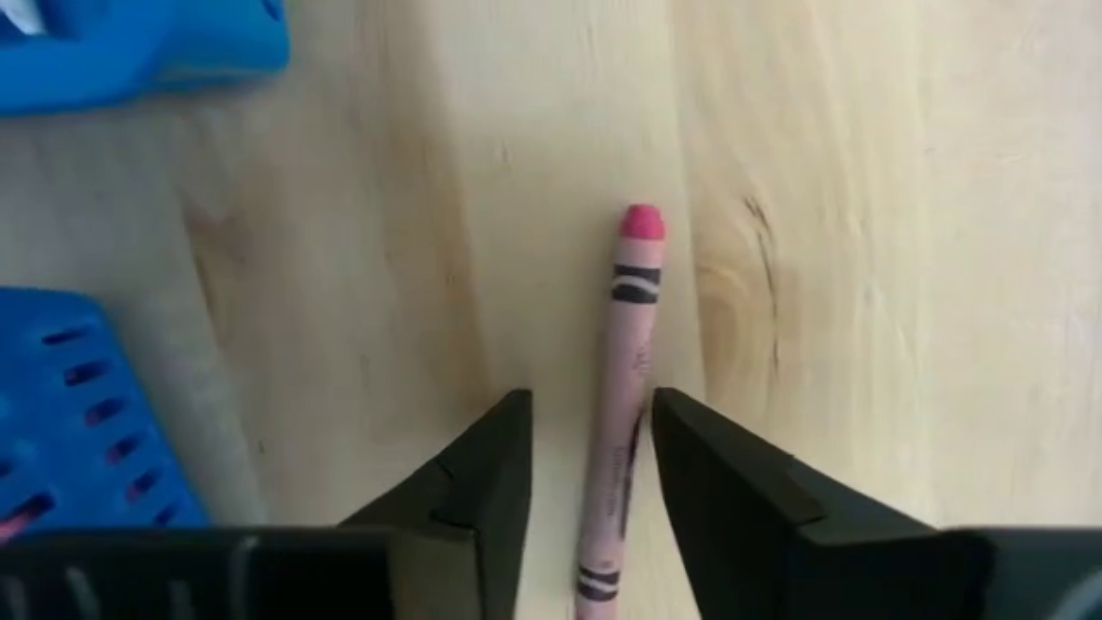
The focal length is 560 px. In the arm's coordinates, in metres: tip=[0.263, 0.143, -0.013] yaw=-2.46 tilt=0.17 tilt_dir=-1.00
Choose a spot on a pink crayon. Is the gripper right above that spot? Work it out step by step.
Pink crayon: at (615, 414)
Where the gripper would land: (601, 407)
Offset right in the image ≈ 0.002 m
Offset up in the image ≈ 0.000 m
Image right, in the arm's axes = (cos(yaw), sin(yaw)) = (cos(-2.46), sin(-2.46)) = (-0.777, -0.630)
Image up, in the arm's axes = (-sin(yaw), cos(yaw)) = (0.630, -0.777)
Move = offset right · image right + offset up · image up = 0.002 · (-0.777, -0.630) + 0.000 · (0.630, -0.777) = (-0.002, -0.001) m
Target = tip + move = (0.263, 0.143) + (-0.002, -0.001) = (0.261, 0.142) m
Distance to move = √((-0.002)² + (-0.001)²) = 0.002 m
Lined up (within 0.02 m)? 0.002 < 0.02, so yes
